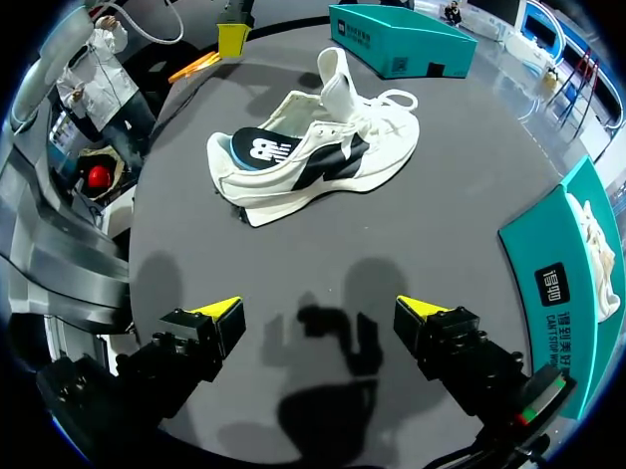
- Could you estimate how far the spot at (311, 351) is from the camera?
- 0.216 m
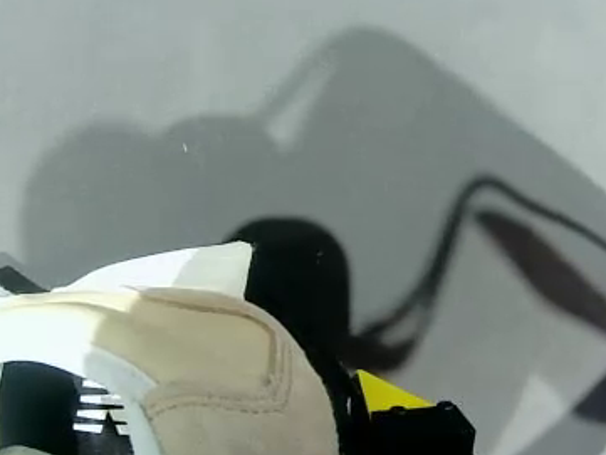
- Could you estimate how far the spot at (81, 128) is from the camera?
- 0.167 m
